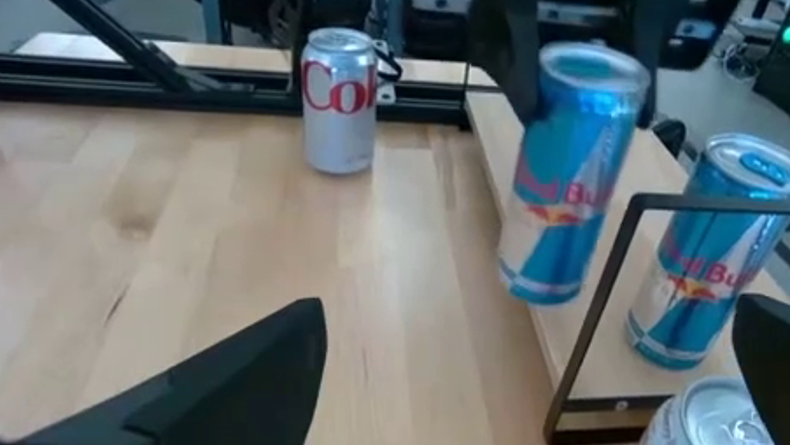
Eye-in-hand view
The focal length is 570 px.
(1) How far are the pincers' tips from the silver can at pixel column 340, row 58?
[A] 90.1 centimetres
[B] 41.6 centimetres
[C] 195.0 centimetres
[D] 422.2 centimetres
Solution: B
